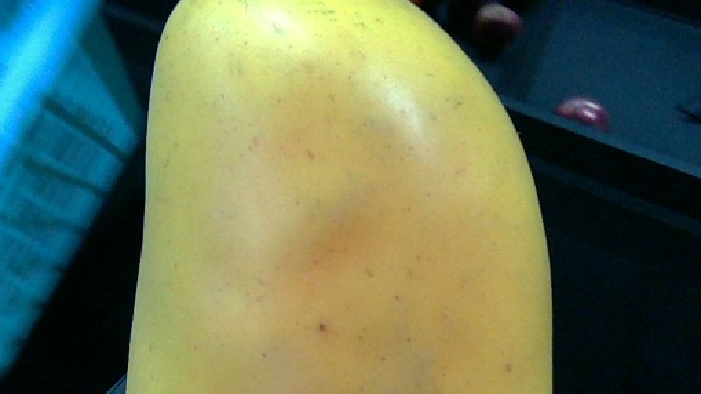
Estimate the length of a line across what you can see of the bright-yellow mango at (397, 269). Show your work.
Actual span ≈ 5.4 cm
Edges: (139, 269), (548, 269)
Apparent span = 548 - 139 = 409 px
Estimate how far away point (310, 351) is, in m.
0.062
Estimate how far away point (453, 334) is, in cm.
6.3
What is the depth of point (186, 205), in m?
0.067
